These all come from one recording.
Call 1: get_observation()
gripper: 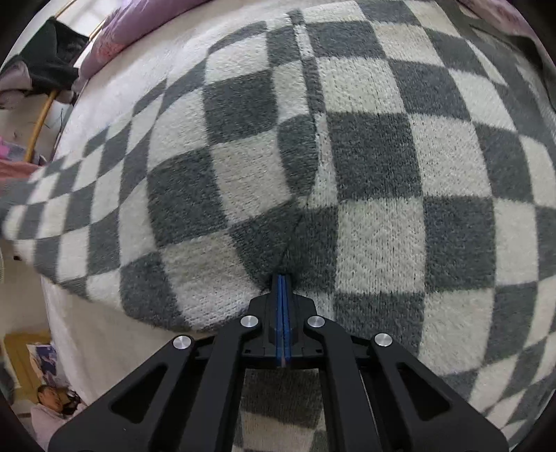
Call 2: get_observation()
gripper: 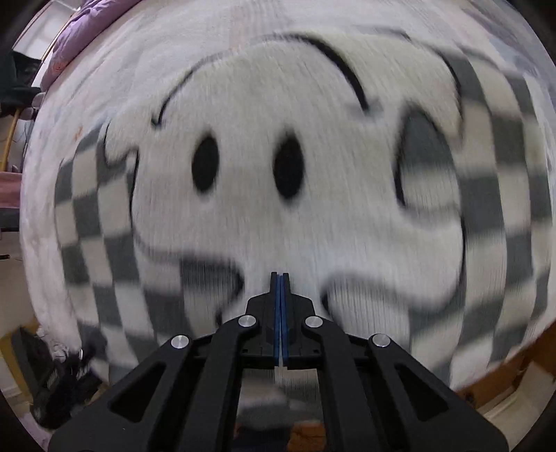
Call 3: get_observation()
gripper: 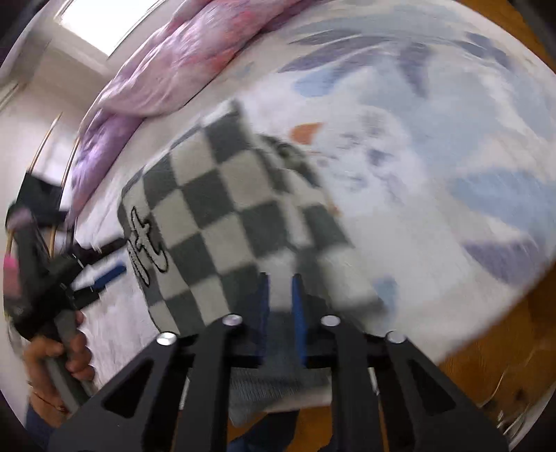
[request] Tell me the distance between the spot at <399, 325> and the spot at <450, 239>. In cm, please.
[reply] 11.5 centimetres
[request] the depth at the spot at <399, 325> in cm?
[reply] 18.9 centimetres
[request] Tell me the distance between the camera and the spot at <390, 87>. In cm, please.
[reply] 25.9 centimetres
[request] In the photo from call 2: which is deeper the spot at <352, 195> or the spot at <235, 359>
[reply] the spot at <352, 195>
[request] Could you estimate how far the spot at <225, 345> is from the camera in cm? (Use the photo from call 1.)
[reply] 6.7 centimetres
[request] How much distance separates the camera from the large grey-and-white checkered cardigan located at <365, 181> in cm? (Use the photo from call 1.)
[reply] 10.8 centimetres
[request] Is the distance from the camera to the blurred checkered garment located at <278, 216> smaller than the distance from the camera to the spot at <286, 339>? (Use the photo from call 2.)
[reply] no
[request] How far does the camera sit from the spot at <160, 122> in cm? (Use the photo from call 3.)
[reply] 57.6 centimetres
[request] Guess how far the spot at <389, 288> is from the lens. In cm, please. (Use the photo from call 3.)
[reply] 20.7 centimetres
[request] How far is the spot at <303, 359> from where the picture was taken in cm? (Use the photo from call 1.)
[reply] 6.8 centimetres
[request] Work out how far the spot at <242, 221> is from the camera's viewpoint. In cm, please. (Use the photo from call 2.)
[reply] 14.7 centimetres
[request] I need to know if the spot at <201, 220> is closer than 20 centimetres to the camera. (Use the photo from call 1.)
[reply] yes
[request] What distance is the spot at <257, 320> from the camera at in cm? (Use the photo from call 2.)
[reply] 8.0 centimetres
